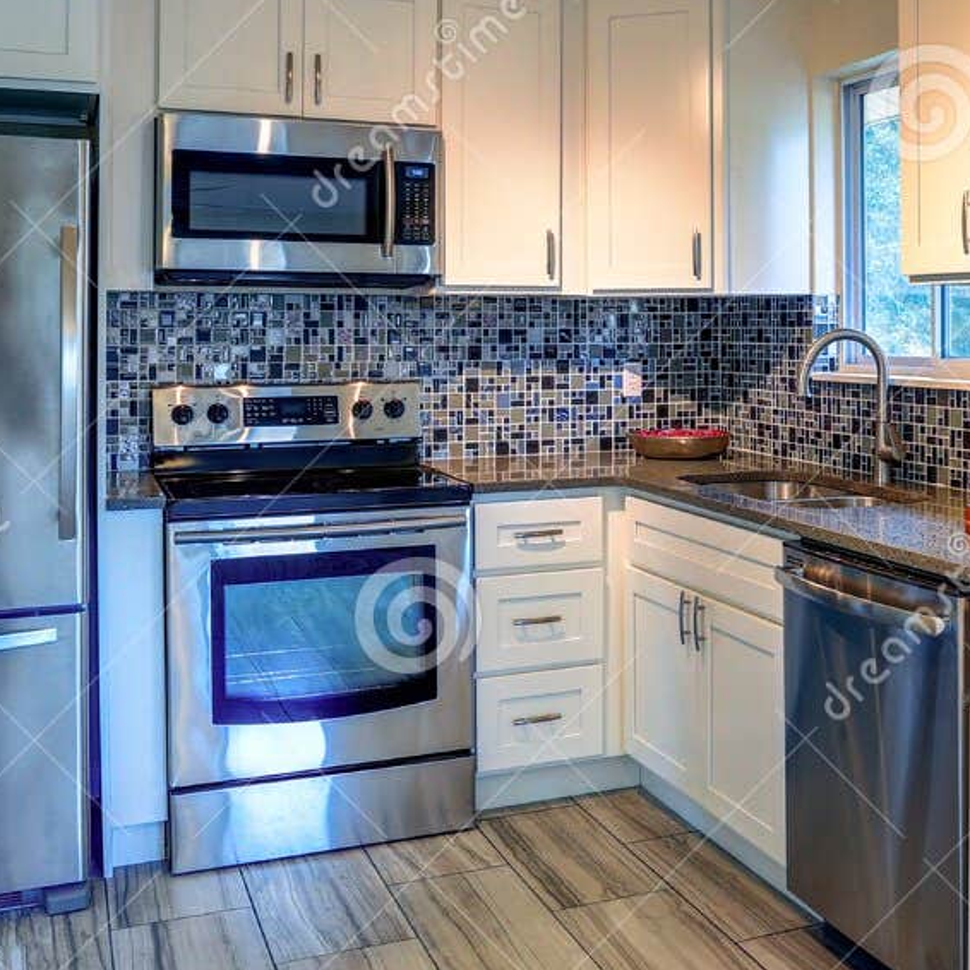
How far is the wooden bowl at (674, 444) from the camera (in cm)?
425.4
